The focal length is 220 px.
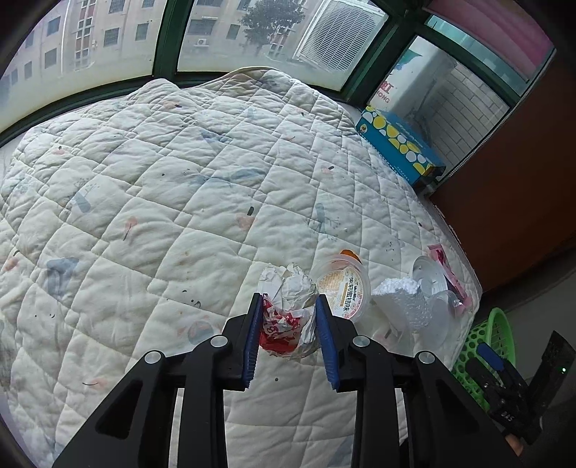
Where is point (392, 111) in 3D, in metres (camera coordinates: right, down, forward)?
(0.470, -0.598, 0.775)

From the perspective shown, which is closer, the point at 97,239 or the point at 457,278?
the point at 97,239

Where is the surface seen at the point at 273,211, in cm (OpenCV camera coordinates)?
(-1.7, -3.9, 26.0)

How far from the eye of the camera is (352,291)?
19.0cm

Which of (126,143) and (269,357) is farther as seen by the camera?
(126,143)

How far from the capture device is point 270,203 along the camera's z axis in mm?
265

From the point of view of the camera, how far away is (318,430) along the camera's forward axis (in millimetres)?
151

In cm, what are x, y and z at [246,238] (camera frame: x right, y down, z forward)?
(-4.2, -0.7, 22.9)

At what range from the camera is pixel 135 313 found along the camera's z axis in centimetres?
14.9

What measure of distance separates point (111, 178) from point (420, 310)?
0.38 meters

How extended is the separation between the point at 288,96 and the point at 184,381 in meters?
0.54

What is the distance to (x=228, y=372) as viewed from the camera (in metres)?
0.06

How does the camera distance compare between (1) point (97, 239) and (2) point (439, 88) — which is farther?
(2) point (439, 88)

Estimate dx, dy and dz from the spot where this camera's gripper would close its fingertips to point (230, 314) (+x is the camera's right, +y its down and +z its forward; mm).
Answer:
(-50, 26, 53)

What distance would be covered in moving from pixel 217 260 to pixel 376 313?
7.39 inches

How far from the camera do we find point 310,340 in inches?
4.53

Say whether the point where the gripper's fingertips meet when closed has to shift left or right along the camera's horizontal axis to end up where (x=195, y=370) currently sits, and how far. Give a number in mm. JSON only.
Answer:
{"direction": "left", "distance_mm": 30}

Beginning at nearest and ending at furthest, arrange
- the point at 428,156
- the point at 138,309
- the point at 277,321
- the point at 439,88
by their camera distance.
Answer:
the point at 277,321, the point at 138,309, the point at 428,156, the point at 439,88

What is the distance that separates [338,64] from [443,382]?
79.9 centimetres

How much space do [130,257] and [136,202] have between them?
6.7cm

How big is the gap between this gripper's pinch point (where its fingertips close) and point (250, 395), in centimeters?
9.8

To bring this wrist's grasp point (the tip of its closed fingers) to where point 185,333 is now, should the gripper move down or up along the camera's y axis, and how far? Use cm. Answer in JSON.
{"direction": "down", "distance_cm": 3.8}

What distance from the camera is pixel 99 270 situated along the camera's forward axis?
149 mm

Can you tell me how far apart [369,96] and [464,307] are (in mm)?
747

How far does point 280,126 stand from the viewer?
371 millimetres

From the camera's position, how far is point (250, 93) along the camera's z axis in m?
0.40

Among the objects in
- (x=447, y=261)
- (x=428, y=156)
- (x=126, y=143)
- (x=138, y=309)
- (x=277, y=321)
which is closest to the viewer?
(x=277, y=321)
